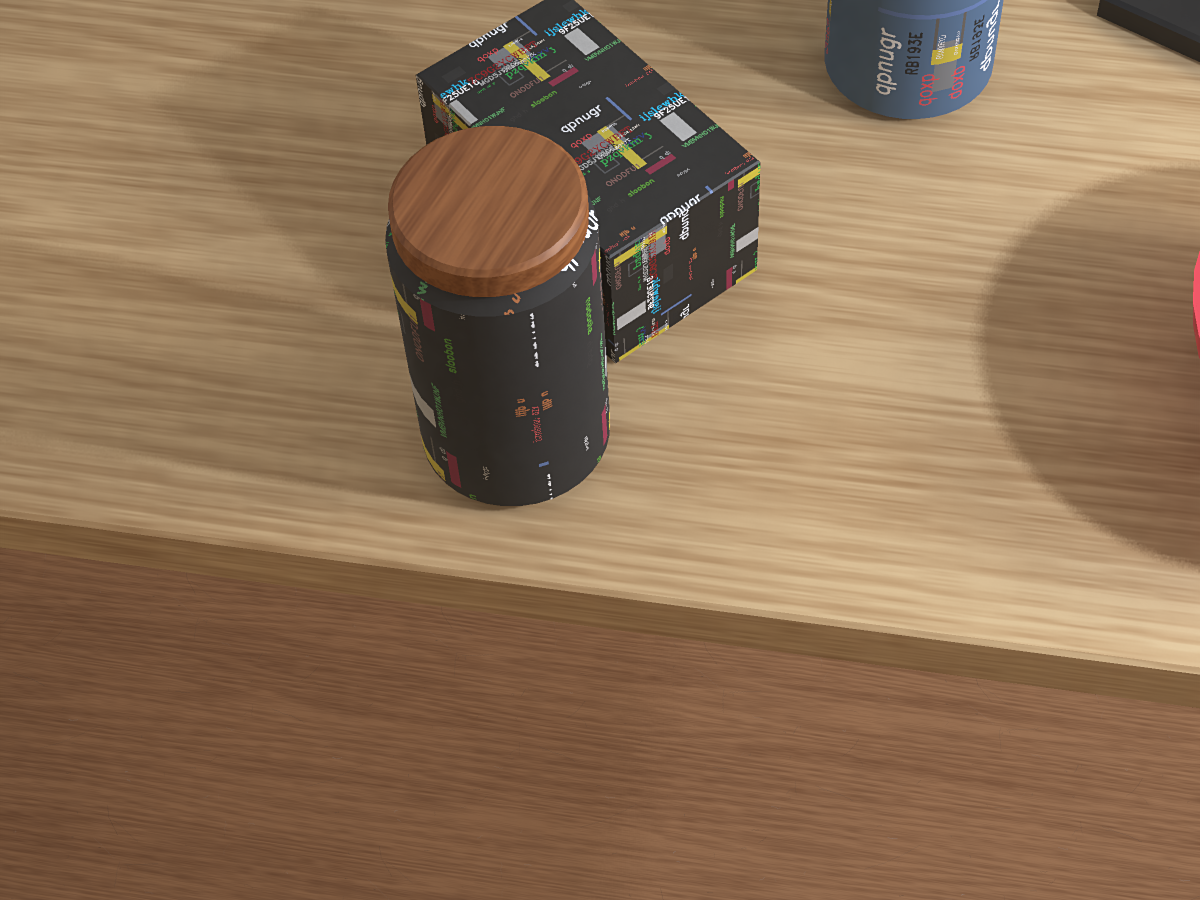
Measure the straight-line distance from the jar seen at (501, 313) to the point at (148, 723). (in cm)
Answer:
108.5 cm.
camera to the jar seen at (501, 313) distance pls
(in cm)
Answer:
76.3 cm.
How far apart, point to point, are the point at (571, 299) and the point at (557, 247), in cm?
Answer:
2.7 cm.
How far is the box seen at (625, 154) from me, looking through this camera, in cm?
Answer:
88.3 cm.
